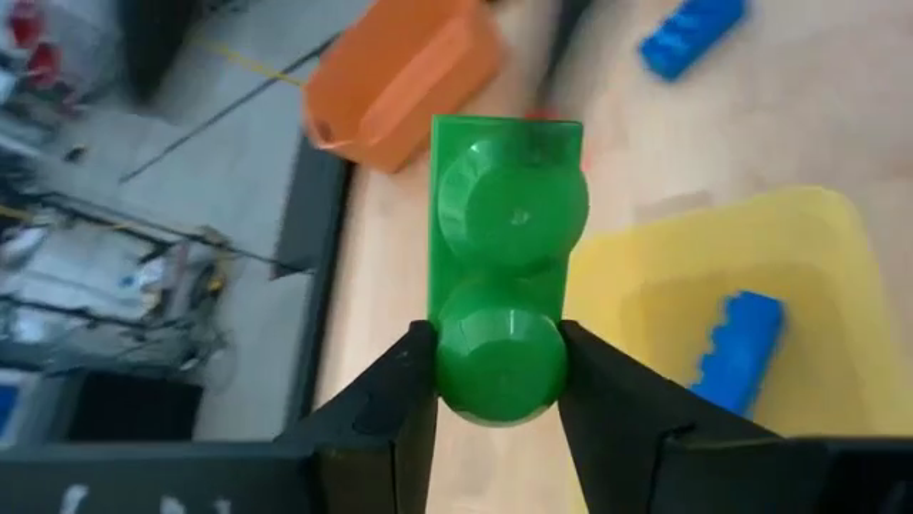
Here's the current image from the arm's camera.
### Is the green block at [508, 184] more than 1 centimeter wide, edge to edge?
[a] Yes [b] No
[a] Yes

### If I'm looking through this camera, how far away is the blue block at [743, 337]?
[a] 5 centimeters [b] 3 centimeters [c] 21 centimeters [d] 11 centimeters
[c] 21 centimeters

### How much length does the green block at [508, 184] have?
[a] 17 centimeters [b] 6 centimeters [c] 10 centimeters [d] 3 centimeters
[b] 6 centimeters

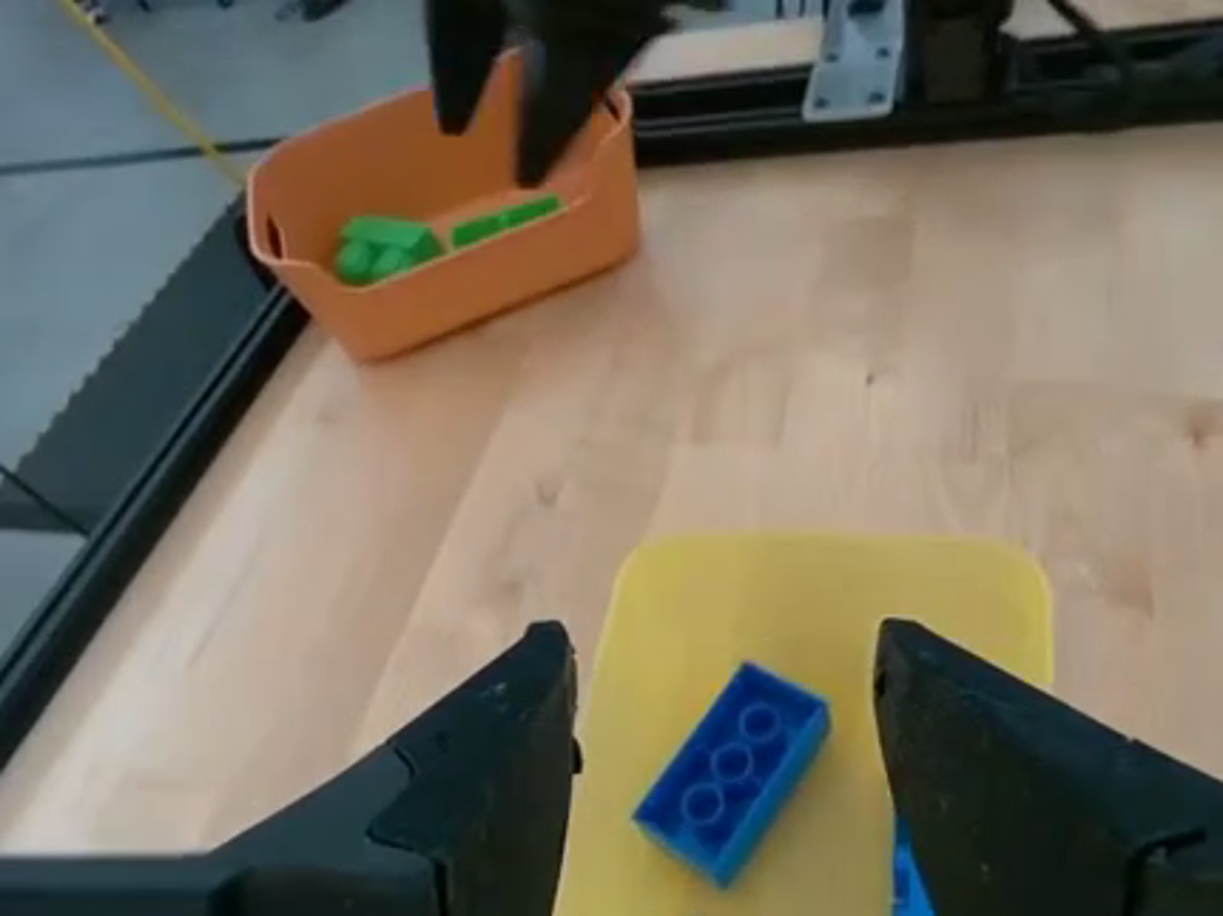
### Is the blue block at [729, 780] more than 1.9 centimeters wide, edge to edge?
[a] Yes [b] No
[a] Yes

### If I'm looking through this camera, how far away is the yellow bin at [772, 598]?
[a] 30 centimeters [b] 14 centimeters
[a] 30 centimeters

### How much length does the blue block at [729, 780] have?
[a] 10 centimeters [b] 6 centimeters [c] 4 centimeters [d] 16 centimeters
[b] 6 centimeters

